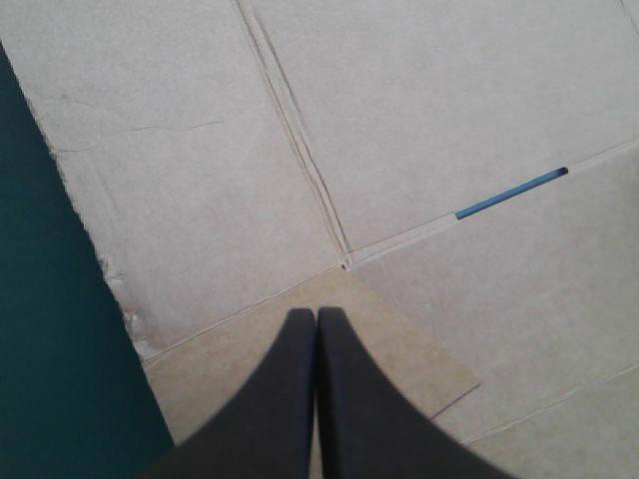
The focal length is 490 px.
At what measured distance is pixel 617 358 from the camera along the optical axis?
0.242 metres

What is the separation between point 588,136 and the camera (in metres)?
0.245

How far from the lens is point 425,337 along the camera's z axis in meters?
0.234

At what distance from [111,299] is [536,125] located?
0.713 feet

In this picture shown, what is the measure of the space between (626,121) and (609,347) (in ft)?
0.367

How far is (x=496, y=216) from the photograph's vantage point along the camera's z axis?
24.0cm

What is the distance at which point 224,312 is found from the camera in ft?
0.747

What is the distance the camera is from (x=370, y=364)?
0.089 m

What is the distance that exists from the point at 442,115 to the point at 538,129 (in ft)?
0.158

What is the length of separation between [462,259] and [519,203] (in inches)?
1.57

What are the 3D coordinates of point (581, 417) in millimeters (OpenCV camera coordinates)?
(128, 98, 240)

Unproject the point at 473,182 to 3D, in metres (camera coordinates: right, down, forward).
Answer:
(0.077, -0.016, 0.240)

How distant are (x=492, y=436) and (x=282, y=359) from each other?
189 millimetres

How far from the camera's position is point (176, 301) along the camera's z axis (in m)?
0.226

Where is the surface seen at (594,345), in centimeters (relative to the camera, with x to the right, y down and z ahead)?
(13.5, 6.4, 24.2)

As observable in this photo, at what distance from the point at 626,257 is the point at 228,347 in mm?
197

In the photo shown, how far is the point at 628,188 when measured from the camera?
0.246 m

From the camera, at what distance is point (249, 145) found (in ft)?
0.758
